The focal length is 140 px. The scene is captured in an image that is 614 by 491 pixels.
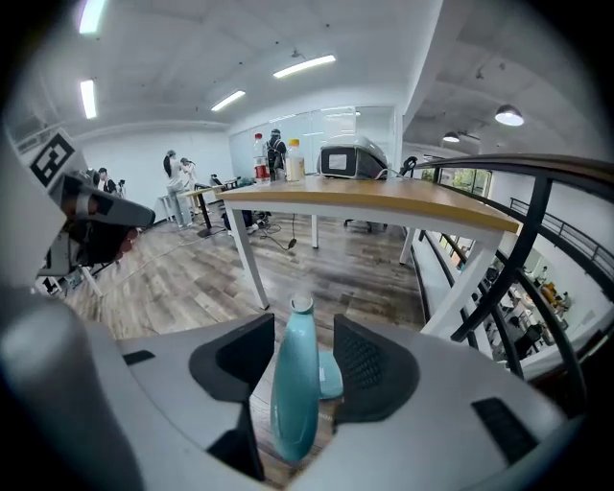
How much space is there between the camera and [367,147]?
0.597 m

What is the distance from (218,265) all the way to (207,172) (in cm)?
456.4

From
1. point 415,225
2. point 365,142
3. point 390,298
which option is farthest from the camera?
point 390,298

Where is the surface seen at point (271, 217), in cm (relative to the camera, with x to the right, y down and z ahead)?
(-65.9, -52.1, 275.0)

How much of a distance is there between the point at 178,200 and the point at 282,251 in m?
2.786

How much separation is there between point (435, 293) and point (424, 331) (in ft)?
1.794

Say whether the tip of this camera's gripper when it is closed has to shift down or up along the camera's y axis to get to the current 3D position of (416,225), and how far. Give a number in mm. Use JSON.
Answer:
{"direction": "up", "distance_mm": 97}

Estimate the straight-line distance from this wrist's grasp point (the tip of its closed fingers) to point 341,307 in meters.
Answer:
0.915

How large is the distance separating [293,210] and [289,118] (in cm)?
431.9

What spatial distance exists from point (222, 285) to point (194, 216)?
11.416 ft

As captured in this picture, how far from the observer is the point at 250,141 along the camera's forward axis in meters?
3.963

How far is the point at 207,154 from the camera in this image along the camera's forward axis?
12.912ft

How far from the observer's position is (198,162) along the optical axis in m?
3.756

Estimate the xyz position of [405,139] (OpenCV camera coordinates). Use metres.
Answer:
(3.586, -3.769, 3.931)

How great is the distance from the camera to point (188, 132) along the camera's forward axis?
3144 millimetres

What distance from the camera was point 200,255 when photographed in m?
1.585

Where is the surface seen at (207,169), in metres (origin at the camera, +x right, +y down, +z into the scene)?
(-3.374, -2.573, 4.100)

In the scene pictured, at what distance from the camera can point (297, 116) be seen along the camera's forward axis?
121.58 inches

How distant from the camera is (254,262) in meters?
0.767

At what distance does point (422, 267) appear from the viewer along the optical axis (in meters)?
1.063

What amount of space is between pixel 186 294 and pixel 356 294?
1.403m

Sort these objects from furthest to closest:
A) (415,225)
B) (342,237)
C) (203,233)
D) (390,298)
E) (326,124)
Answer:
(326,124) > (203,233) > (342,237) > (390,298) > (415,225)

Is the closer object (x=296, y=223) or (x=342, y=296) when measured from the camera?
(x=342, y=296)

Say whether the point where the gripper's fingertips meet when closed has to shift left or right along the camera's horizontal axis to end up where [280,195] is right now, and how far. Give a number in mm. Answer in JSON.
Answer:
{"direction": "left", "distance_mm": 68}

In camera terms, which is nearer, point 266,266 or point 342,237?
point 266,266

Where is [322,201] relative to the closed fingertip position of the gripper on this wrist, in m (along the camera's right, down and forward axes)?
(0.052, -0.165, 0.270)

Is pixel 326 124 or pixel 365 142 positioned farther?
pixel 326 124
